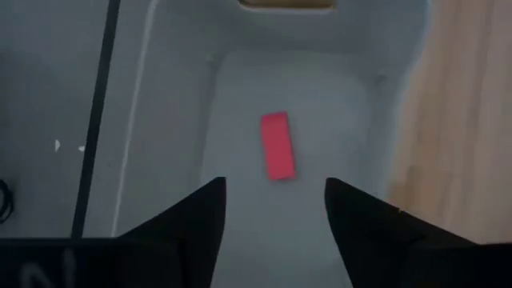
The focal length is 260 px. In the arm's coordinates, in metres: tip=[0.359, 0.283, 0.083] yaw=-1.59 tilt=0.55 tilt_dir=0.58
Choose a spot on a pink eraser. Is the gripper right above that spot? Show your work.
Pink eraser: pixel (280, 165)
Going straight down, the gripper lands at: (310, 183)
Error right in the picture ≈ -0.019 m
Error up in the picture ≈ 0.014 m
Picture right, in the arm's axes = (cos(yaw), sin(yaw)) = (cos(-1.59), sin(-1.59)) = (-0.019, -1.000)
Picture up, in the arm's axes = (-sin(yaw), cos(yaw)) = (1.000, -0.019)
Move = error right * picture right + error up * picture up = -0.019 * (-0.019, -1.000) + 0.014 * (1.000, -0.019) = (0.014, 0.019) m
Goal = tip + move = (0.359, 0.283) + (0.014, 0.019) = (0.373, 0.302) m
Distance to move = sqrt(0.014^2 + 0.019^2) = 0.024 m
Lined up (within 0.02 m)? 0.024 >= 0.02, so no
